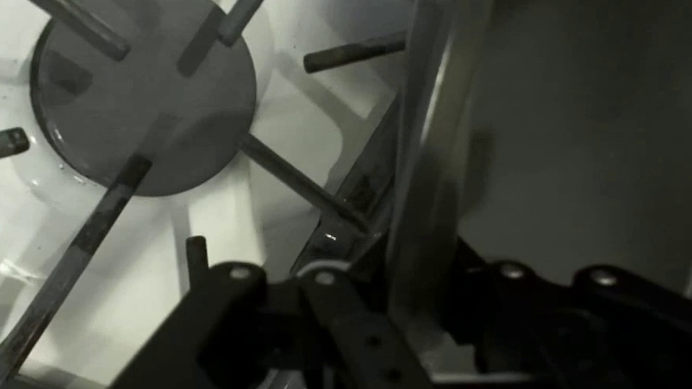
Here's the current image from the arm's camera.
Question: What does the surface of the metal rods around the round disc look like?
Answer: The rods look dark and worn, with uneven, patchy marks on them.

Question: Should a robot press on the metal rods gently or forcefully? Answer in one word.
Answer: Gently

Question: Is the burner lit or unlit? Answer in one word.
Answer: Unlit

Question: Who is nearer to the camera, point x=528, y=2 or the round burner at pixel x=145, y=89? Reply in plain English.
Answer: Between the round burner at pixel x=145, y=89 and point x=528, y=2, the nearer to the camera turns out to be point x=528, y=2.

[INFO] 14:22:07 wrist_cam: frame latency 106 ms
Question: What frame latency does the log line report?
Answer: The log line reports a frame latency of 106 ms.

